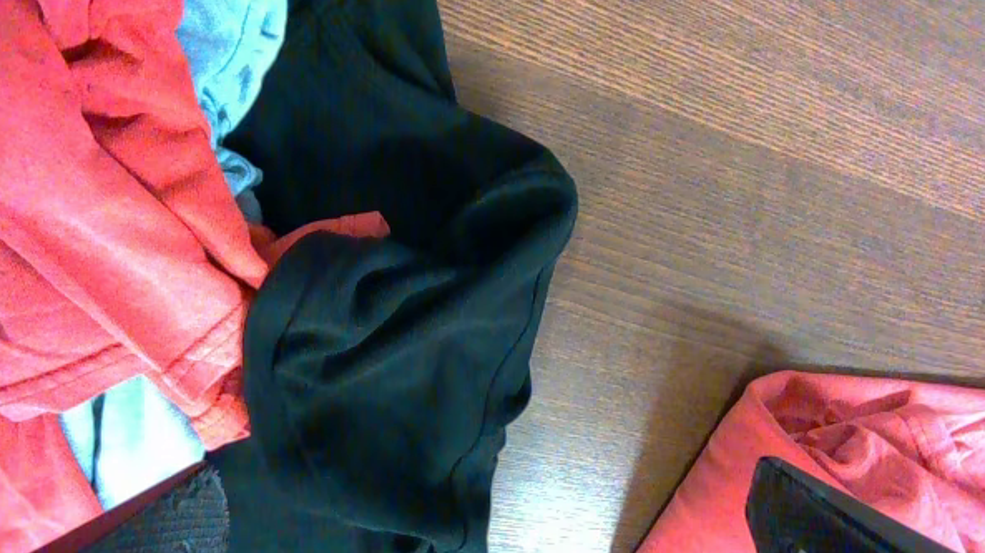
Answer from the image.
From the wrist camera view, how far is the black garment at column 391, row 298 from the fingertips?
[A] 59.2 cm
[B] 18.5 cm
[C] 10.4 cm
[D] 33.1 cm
C
